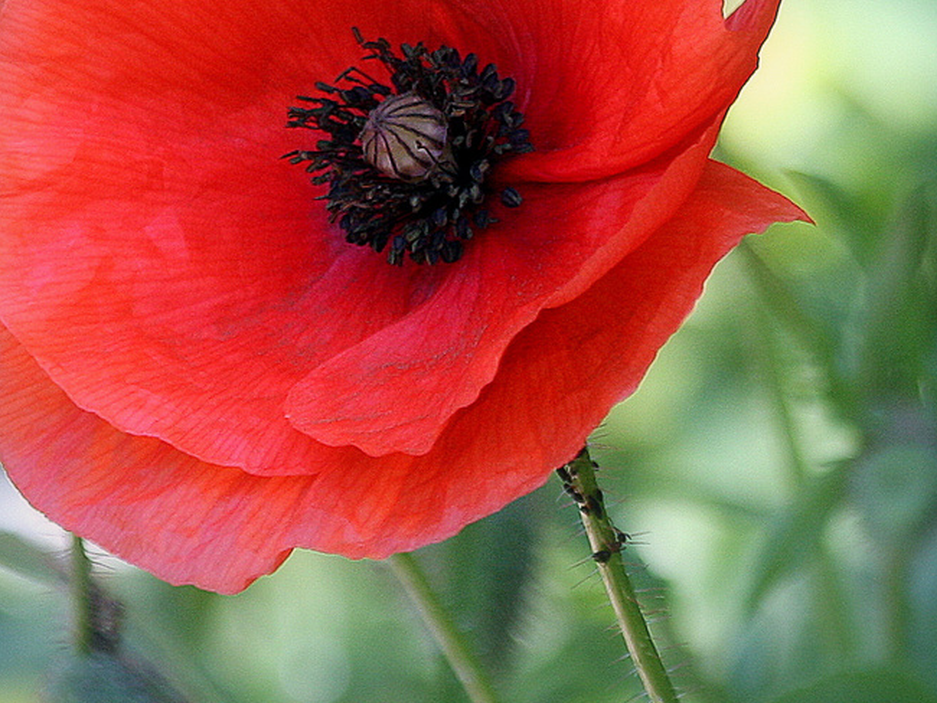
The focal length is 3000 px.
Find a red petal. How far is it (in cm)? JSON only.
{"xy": [353, 483], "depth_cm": 20.1}
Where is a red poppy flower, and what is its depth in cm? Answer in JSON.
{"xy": [353, 136], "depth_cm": 22.9}
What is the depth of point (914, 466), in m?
0.23
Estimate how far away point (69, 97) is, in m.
0.22
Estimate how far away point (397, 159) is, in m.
0.22
